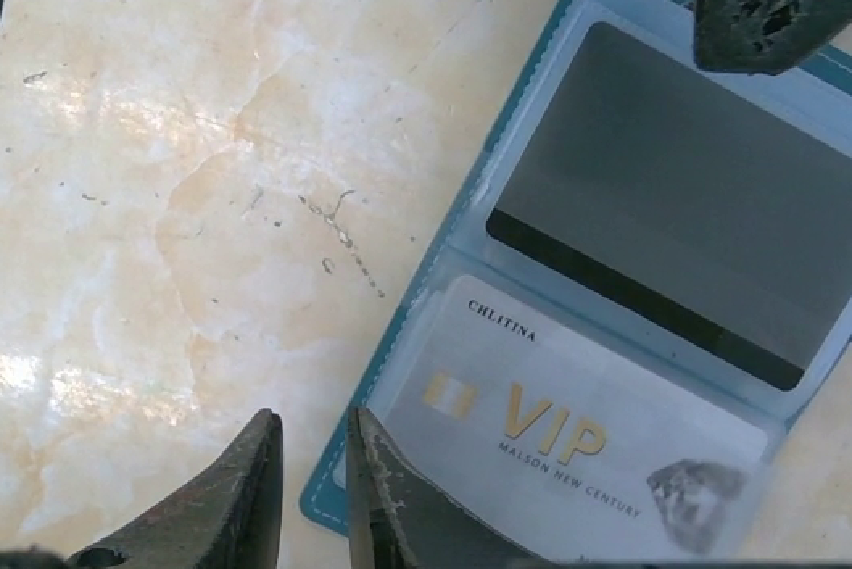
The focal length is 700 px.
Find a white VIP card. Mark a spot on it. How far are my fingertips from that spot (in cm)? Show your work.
Where the fingertips would meet: pixel (313, 425), depth ≈ 14.9 cm
White VIP card: pixel (604, 468), depth ≈ 16.4 cm
Ahead = object depth - fingertip depth = 16.4 - 14.9 = 1.5 cm
Right of the fingertips ≈ 6.8 cm
Down from the fingertips ≈ 1.2 cm
Straight-line distance = √(ahead² + right² + down²) = √(1.5² + 6.8² + 1.2²) = 7.1 cm
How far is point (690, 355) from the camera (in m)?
0.165
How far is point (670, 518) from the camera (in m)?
0.165
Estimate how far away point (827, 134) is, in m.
0.156
